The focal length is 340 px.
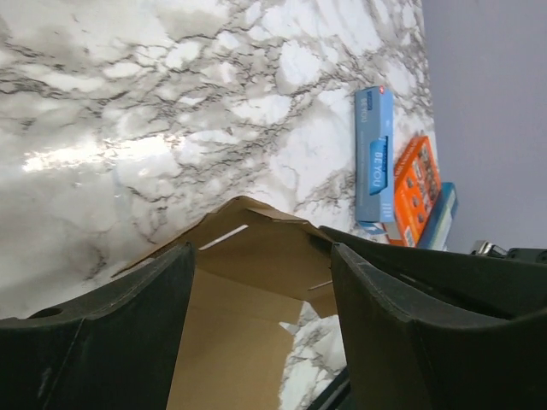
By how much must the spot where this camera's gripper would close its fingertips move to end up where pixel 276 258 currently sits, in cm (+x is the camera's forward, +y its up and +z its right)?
(7.5, -1.4, 0.7)

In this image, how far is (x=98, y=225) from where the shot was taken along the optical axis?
0.631 feet

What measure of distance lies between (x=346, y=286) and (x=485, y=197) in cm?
63.4

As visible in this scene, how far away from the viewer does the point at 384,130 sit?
15.40 inches

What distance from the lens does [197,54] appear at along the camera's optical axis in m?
0.244

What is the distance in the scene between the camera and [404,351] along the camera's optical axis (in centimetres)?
6.5

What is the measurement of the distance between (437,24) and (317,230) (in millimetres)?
608

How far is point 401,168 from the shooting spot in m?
0.469

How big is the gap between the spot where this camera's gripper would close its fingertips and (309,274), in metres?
0.099

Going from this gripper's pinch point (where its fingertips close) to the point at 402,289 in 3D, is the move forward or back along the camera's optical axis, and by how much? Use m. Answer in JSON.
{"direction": "back", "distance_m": 0.058}

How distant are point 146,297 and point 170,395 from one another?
0.542 ft

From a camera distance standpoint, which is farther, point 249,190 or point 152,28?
point 249,190

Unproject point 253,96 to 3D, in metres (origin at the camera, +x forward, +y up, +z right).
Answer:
(0.284, 0.095, -0.019)

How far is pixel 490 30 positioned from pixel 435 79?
0.107 m

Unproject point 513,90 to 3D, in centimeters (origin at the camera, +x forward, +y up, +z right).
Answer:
(55.8, 20.1, 40.0)

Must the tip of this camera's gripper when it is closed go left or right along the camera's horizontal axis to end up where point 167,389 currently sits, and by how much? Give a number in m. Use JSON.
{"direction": "left", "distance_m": 0.031}

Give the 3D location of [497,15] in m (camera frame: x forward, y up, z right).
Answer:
(0.548, 0.320, 0.366)

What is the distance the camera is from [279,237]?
201 millimetres

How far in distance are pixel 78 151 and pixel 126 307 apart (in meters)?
0.138

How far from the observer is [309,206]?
13.32 inches

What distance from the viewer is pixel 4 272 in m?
0.161

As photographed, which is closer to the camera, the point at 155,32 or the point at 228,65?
the point at 155,32

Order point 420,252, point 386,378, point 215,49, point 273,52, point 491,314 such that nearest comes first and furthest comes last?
point 386,378 → point 491,314 → point 420,252 → point 215,49 → point 273,52

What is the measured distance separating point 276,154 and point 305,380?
22.3cm

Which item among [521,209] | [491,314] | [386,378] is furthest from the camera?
[521,209]

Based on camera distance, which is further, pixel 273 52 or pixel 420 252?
pixel 273 52

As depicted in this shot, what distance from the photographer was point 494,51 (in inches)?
22.10
